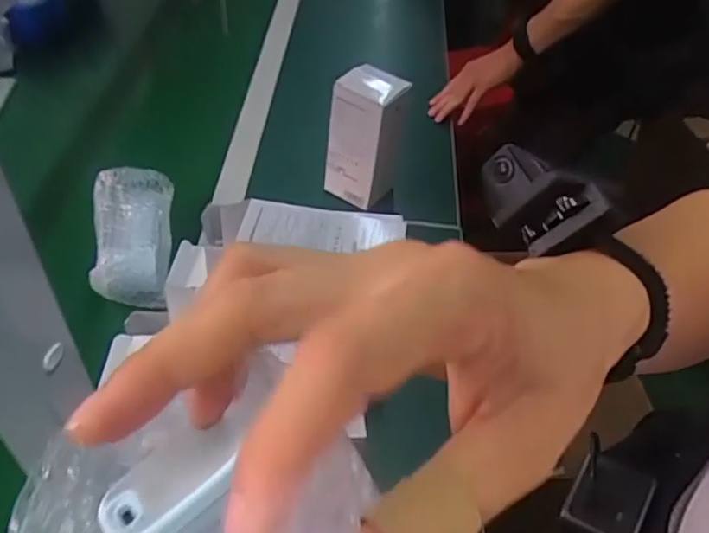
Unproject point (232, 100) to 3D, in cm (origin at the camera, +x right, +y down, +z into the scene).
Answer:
(-35.3, -47.7, 178.1)

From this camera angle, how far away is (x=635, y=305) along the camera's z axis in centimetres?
22.3

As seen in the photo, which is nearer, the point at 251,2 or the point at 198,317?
the point at 198,317

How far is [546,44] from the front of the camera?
3.035 feet

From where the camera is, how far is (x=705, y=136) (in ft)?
5.328

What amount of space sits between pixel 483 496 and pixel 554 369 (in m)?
0.038

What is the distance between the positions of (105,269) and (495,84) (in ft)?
2.175

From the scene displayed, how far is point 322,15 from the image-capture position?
3.881ft

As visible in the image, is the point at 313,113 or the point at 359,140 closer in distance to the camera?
the point at 359,140

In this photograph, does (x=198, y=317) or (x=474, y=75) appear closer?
(x=198, y=317)

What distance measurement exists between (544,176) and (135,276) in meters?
0.514

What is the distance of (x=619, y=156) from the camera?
1508mm

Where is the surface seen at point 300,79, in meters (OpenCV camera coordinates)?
(-0.114, -0.394, 1.300)

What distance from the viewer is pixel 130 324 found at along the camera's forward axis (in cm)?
59.8

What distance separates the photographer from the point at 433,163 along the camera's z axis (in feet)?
2.926

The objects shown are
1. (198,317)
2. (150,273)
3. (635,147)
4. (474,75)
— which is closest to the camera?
(198,317)

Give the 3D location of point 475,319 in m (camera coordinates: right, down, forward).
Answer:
(0.029, 0.013, 0.149)

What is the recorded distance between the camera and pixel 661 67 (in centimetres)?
108.4

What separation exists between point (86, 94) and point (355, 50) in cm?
54.3

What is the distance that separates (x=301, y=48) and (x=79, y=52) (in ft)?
1.372

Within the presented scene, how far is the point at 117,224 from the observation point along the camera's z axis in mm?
685

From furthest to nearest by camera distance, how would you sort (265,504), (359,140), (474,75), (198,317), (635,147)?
(635,147), (474,75), (359,140), (198,317), (265,504)

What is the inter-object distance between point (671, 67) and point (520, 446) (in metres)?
1.154
